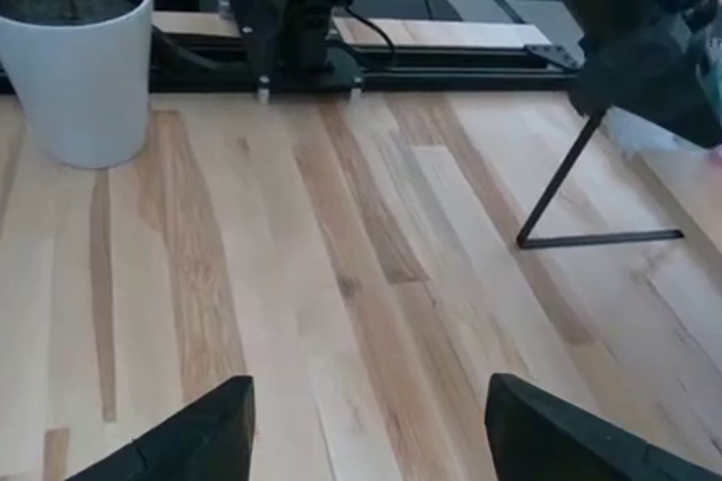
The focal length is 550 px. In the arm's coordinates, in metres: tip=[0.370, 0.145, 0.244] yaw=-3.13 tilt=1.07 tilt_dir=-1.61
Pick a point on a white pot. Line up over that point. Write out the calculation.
White pot: at (88, 69)
Where the gripper would land: below the image
Gap right in the image ≈ -0.178 m
Gap up in the image ≈ 0.347 m
Image right, in the arm's axes = (cos(yaw), sin(yaw)) = (cos(-3.13), sin(-3.13)) = (-1.000, -0.012)
Image up, in the arm's axes = (-sin(yaw), cos(yaw)) = (0.012, -1.000)
Move = gap right · image right + gap up · image up = -0.178 · (-1.000, -0.012) + 0.347 · (0.012, -1.000) = (0.182, -0.345) m
New position = tip + move = (0.370, 0.145) + (0.182, -0.345) = (0.552, -0.200) m
Distance to move = √(0.182² + (-0.345)²) = 0.390 m
Lined up to begin with (within 0.02 m)? 0.390 ≥ 0.02, so no
